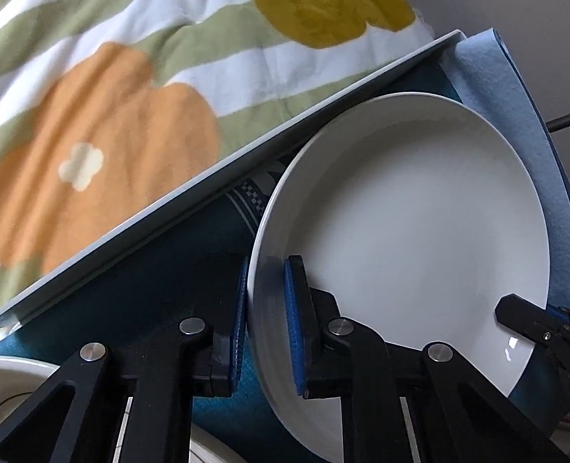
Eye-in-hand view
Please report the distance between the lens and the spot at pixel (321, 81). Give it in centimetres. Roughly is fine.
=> Estimated at 34 centimetres.
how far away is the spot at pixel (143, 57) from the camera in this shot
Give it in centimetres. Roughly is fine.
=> 28 centimetres.
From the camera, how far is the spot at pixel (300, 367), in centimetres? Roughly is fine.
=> 8 centimetres from the camera.
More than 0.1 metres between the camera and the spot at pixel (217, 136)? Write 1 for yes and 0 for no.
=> 1
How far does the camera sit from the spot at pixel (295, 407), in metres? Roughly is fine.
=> Somewhere near 0.10 metres.
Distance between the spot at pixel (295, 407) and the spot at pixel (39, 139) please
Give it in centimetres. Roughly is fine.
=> 32 centimetres or so.
